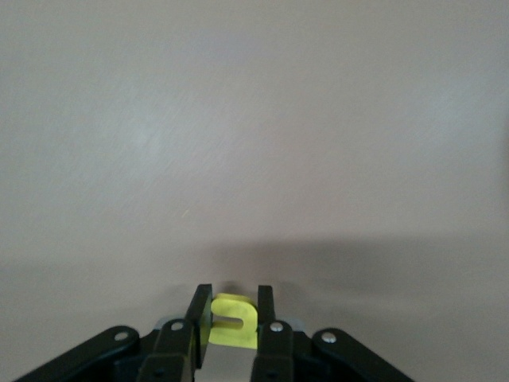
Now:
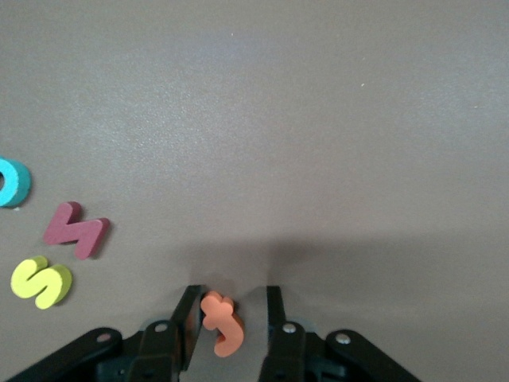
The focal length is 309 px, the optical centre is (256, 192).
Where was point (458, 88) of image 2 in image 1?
[275, 216]
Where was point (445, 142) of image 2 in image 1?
[262, 265]
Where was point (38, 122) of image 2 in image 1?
out of view
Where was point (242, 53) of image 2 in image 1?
[82, 182]
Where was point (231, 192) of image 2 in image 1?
[70, 305]
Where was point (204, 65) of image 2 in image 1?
[49, 192]
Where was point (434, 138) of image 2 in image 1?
[252, 260]
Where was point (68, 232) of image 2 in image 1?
out of view
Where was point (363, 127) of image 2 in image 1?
[188, 250]
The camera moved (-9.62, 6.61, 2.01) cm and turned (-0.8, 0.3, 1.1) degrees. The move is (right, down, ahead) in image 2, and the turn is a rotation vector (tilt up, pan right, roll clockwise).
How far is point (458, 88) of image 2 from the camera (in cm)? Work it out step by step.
In image 1: (275, 216)
Lens distortion: small
Without the rotation = (275, 216) rotated by (0.8, -0.3, -1.1) degrees = (274, 211)
Parallax in x = 274 - 458 = -184 px
Pixels from centre = 274 - 256 = 18 px
Depth = (focal length * move right - pixels from centre * move ahead) / parallax = (309 * (-9.62) - 18 * 2.01) / (-184) = (-2972.58 - 36.18) / (-184) = -3008.76 / (-184) = 16.4 cm
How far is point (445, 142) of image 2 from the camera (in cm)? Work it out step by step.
In image 1: (262, 265)
Lens distortion: small
Without the rotation = (262, 265) rotated by (0.8, -0.3, -1.1) degrees = (262, 260)
Parallax in x = 262 - 445 = -183 px
Pixels from centre = 262 - 256 = 6 px
Depth = (focal length * move right - pixels from centre * move ahead) / parallax = (309 * (-9.62) - 6 * 2.01) / (-183) = (-2972.58 - 12.06) / (-183) = -2984.64 / (-183) = 16.3 cm
